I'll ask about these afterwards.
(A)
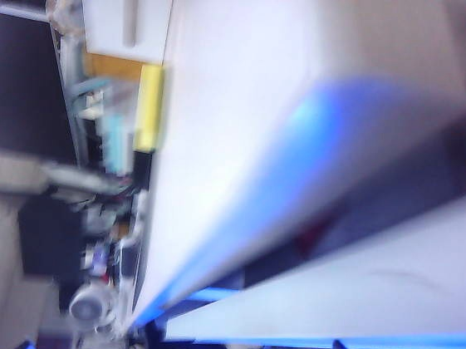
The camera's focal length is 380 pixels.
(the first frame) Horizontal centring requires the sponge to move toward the right.
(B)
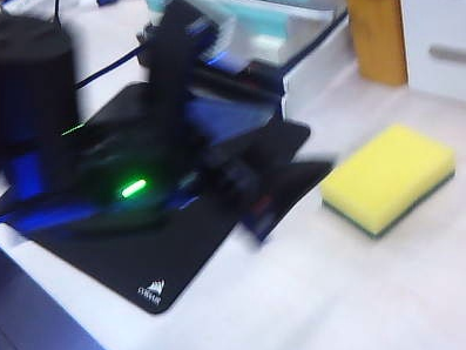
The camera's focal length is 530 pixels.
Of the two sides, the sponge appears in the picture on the right.
